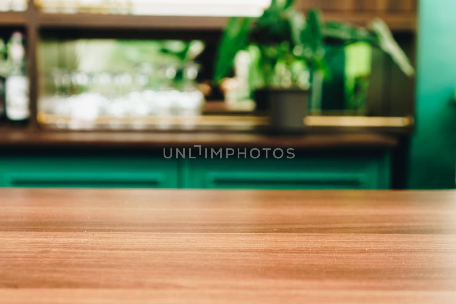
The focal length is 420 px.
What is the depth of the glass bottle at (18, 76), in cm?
172.0
